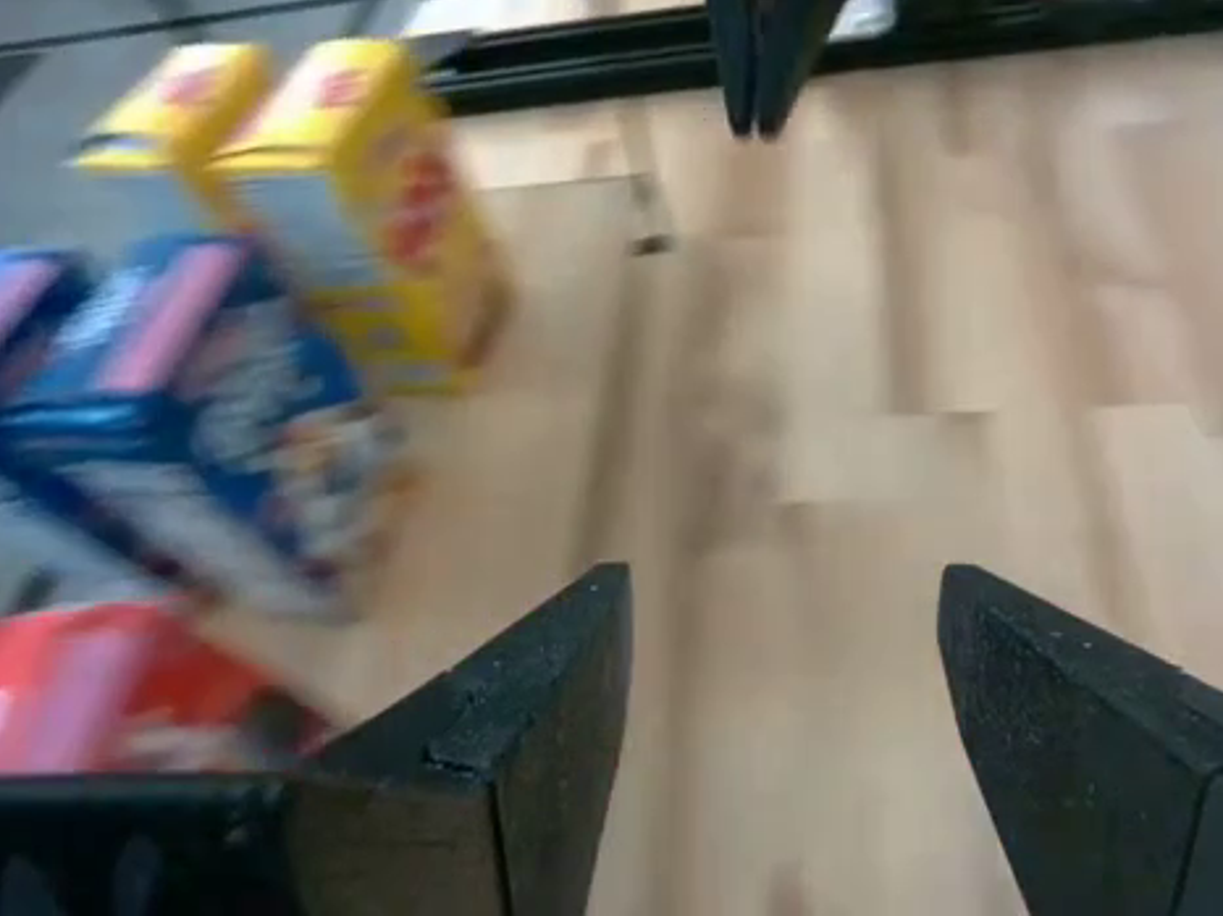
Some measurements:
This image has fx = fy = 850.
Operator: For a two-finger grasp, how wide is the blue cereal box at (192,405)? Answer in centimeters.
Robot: 8.1
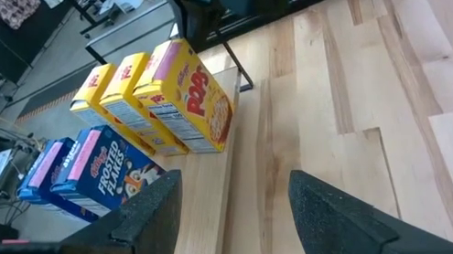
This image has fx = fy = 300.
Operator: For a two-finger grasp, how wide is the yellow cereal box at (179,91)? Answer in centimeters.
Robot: 7.9
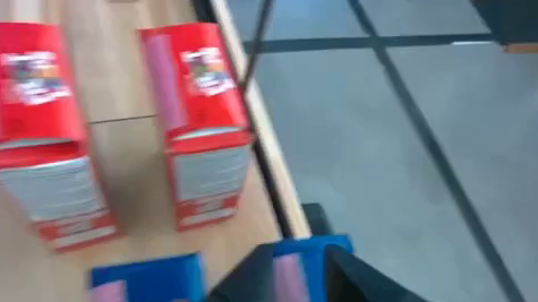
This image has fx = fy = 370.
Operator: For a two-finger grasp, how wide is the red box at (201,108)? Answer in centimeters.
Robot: 3.8
